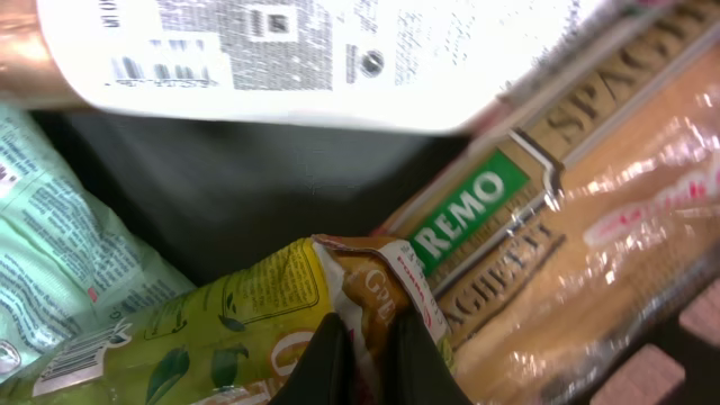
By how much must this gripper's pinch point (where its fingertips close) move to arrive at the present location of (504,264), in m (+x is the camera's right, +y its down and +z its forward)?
(0.041, -0.017, 0.007)

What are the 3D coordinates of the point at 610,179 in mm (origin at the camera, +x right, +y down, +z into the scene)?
(66, -7, 96)

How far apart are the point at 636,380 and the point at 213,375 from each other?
0.12 meters

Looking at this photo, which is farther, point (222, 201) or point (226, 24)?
point (222, 201)

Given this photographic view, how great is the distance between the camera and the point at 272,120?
0.12 meters

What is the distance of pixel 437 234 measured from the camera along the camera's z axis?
107mm

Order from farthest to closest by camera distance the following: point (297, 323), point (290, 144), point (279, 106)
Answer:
point (290, 144) → point (279, 106) → point (297, 323)

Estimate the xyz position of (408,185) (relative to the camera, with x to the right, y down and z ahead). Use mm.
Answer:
(18, -7, 143)

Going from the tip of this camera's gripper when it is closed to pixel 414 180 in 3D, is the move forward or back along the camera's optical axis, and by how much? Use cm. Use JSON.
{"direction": "forward", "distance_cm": 4.8}

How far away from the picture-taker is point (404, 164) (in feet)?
0.47

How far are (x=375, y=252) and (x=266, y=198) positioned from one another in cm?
7.3

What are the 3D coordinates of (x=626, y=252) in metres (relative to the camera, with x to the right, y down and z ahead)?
(0.072, 0.013, 0.099)

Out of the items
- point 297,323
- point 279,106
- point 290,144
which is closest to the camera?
point 297,323

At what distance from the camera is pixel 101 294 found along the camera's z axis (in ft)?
0.42

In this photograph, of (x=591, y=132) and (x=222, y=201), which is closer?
(x=591, y=132)

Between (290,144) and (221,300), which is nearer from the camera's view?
(221,300)

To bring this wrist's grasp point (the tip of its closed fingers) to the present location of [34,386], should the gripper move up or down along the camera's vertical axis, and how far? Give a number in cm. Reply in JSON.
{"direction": "down", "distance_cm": 2.1}

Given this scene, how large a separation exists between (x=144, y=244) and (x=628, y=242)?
0.514 feet

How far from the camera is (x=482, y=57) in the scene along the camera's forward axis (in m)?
0.11

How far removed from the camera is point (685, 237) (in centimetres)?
9.7

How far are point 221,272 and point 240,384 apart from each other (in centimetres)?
7.0

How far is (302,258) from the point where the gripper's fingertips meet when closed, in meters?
0.02

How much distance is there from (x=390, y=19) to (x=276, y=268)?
7.7 cm

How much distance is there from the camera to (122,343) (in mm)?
108

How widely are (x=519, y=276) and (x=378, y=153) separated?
0.07m

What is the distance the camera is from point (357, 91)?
111 millimetres

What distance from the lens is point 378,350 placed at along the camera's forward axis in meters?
0.08
